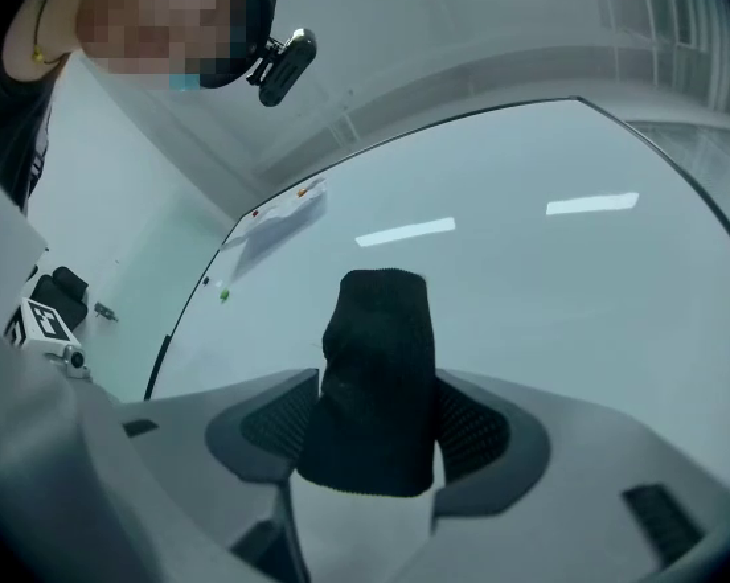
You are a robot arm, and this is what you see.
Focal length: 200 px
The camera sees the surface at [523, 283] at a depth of 133 millimeters.
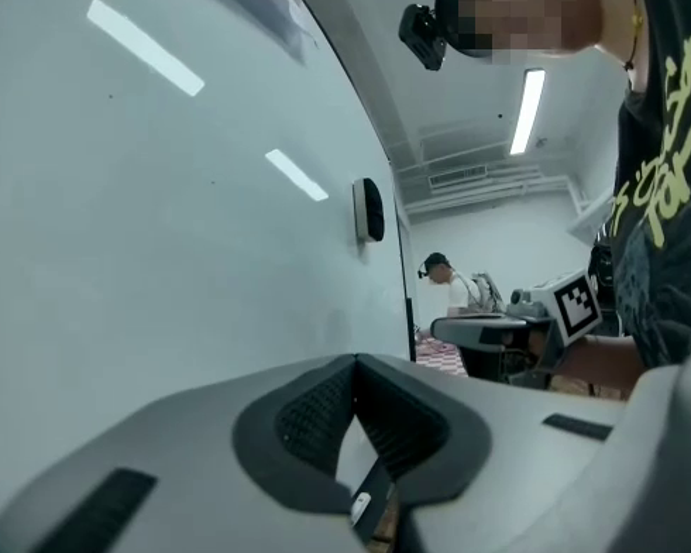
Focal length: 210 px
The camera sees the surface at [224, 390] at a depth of 66 millimeters.
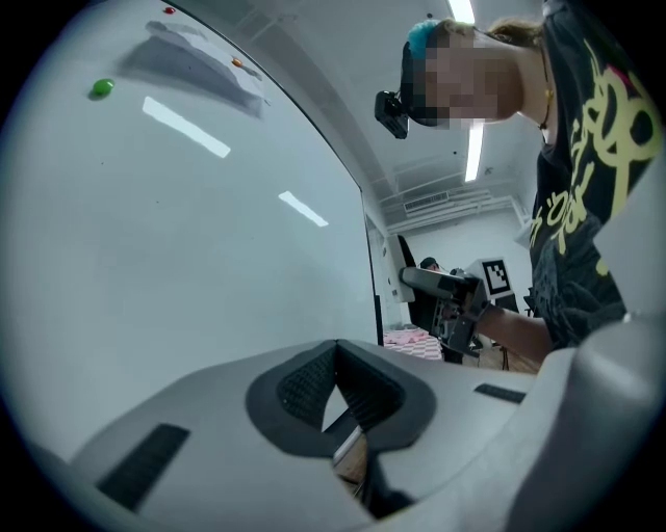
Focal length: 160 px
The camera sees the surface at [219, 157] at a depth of 168 millimeters.
